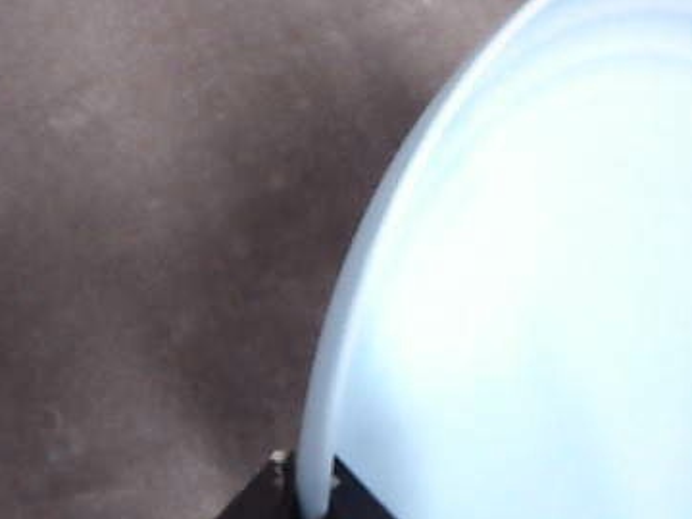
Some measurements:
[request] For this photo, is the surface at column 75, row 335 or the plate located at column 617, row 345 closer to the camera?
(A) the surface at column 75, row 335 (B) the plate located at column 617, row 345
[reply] B
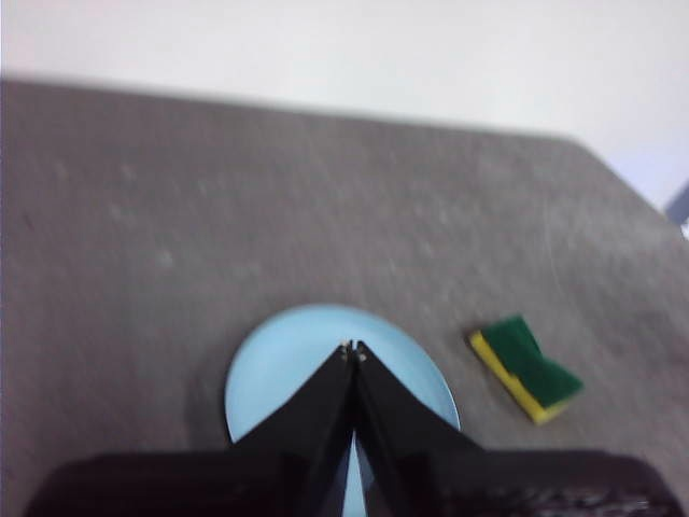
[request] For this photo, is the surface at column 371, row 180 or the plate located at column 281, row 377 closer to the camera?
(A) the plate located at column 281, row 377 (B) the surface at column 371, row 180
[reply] A
